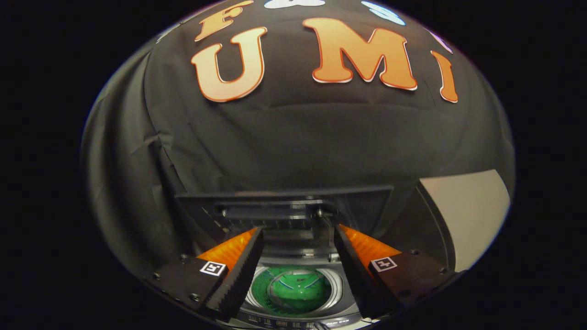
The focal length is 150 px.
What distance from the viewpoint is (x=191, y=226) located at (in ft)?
1.860

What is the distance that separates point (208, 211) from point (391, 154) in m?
0.605

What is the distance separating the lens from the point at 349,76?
0.340 meters

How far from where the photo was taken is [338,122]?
0.446 metres

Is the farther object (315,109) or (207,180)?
(207,180)

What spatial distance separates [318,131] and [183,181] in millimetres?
655

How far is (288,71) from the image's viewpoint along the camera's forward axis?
351 mm

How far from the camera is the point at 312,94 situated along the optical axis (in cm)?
39.4

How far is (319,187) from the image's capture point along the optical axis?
610 mm

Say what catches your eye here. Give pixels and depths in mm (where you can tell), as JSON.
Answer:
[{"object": "pale panel", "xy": [472, 215]}, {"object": "raised lid", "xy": [284, 208], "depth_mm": 184}, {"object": "washing machine", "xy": [298, 316]}]

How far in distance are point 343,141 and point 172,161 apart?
2.360ft

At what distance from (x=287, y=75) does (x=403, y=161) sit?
56.7 centimetres

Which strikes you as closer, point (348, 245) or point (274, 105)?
point (348, 245)

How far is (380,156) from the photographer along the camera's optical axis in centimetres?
50.0

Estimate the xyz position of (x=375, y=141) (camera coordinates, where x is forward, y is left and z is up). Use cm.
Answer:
(47.0, -27.8, 10.4)

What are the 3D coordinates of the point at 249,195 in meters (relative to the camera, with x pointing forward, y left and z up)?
(0.179, 0.061, -0.042)

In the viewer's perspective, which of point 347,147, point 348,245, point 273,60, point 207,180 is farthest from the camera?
point 207,180

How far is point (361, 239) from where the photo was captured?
10.7cm
